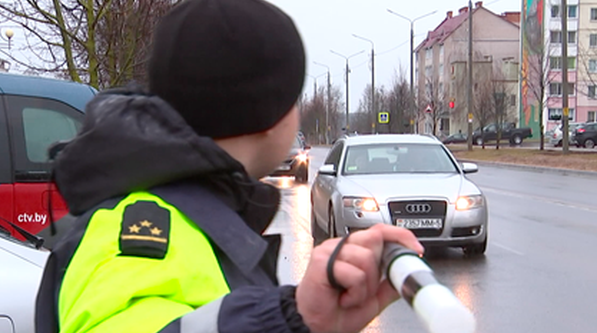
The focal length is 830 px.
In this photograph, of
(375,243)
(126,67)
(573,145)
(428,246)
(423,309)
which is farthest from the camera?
(573,145)

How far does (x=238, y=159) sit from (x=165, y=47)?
21 cm

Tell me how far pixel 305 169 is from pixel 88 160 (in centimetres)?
2504

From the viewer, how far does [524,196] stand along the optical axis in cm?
1970

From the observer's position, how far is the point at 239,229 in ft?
3.89

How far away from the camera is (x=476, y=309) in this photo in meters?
7.39

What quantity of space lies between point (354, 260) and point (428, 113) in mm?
52861

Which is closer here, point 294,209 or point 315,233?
point 315,233

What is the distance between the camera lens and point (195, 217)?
1152 mm

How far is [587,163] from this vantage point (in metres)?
32.9

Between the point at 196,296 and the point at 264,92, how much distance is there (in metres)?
0.35

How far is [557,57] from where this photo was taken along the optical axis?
247ft

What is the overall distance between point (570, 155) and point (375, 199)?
3183 cm

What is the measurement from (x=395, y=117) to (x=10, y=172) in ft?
241

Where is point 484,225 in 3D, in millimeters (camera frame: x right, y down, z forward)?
(2330, 736, 10338)

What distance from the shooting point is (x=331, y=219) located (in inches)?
433

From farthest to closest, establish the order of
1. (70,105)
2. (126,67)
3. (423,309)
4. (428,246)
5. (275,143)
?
1. (126,67)
2. (428,246)
3. (70,105)
4. (275,143)
5. (423,309)

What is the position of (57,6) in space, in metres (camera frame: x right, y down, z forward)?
(-3.42, -2.28, 11.86)

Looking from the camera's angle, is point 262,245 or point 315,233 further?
point 315,233

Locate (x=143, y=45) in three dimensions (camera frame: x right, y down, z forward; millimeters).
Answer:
(-3101, -2435, 16685)

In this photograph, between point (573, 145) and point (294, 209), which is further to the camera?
point (573, 145)

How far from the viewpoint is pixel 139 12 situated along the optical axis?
48.7 feet

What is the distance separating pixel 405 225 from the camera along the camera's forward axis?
395 inches
